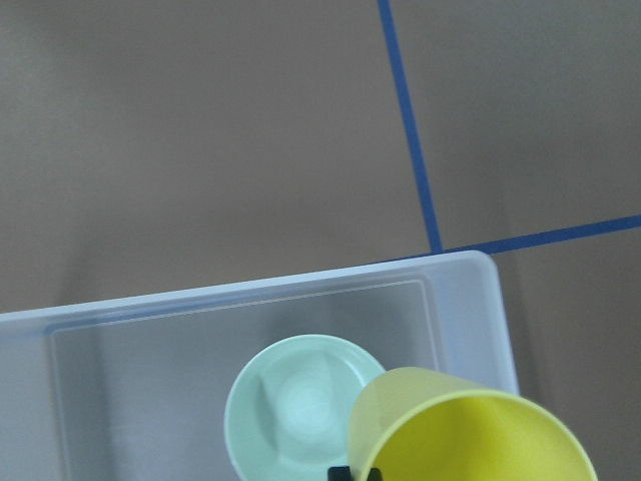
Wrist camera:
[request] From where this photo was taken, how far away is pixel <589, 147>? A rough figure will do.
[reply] In this image, the depth of pixel <589, 147> is roughly 39 centimeters.
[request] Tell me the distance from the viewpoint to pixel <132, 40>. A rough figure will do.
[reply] Pixel <132, 40> lies at roughly 37 centimeters from the camera.
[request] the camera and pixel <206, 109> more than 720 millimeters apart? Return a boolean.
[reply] false
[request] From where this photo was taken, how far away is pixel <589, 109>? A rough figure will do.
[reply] The distance from the camera to pixel <589, 109> is 39 centimeters.
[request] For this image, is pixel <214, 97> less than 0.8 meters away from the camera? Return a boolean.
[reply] true
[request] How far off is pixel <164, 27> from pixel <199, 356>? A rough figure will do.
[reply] The straight-line distance between pixel <199, 356> and pixel <164, 27> is 26 centimeters.
